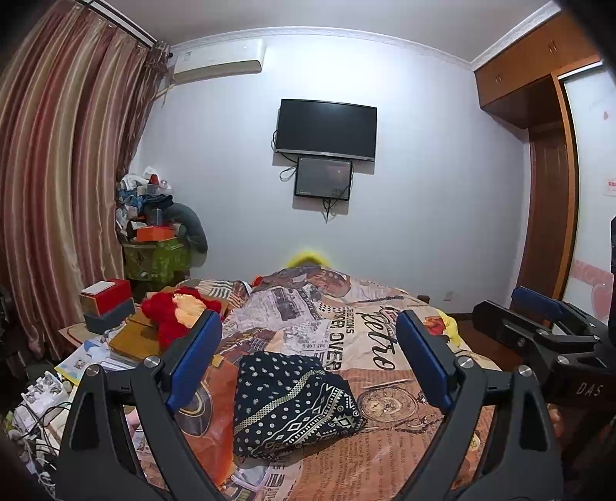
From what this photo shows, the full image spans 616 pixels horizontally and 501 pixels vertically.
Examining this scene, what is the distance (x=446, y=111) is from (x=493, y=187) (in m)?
0.808

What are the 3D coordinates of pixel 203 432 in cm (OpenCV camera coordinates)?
(-18.6, 32.3, 29.2)

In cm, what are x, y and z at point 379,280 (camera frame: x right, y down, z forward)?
(56.7, 25.1, 181.8)

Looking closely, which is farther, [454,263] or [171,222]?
[454,263]

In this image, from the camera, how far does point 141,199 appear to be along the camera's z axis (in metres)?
1.427

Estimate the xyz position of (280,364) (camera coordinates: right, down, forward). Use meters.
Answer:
(-0.058, 0.237, 0.442)

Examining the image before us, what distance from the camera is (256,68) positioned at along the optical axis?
1501mm

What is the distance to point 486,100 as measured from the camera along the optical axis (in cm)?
137.5

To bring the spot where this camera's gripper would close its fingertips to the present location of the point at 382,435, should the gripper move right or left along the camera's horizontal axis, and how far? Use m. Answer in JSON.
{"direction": "right", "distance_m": 0.117}

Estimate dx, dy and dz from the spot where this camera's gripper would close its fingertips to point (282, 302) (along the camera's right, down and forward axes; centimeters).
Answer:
(-9.6, 16.1, 71.9)

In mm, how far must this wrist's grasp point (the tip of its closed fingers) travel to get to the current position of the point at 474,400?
99

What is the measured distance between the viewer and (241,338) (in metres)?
0.573

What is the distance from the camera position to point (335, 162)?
5.226 ft

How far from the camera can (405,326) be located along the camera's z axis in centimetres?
12.4

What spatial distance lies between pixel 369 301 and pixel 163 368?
91.2 centimetres

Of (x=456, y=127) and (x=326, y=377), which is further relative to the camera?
(x=456, y=127)

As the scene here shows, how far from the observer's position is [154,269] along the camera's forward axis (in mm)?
1372

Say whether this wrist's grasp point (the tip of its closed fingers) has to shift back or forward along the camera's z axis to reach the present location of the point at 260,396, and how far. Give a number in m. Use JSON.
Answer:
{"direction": "forward", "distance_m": 0.222}

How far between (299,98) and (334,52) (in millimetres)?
572

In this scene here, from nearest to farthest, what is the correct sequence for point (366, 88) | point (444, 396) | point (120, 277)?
1. point (444, 396)
2. point (120, 277)
3. point (366, 88)

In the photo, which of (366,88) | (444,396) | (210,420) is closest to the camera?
(444,396)

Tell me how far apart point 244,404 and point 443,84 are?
2.464 m

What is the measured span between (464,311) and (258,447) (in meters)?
2.256

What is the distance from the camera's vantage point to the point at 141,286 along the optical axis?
4.698 ft

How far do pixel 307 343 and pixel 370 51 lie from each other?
2.194 m

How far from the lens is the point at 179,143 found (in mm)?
1649

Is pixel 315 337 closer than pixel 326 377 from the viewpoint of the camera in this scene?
No
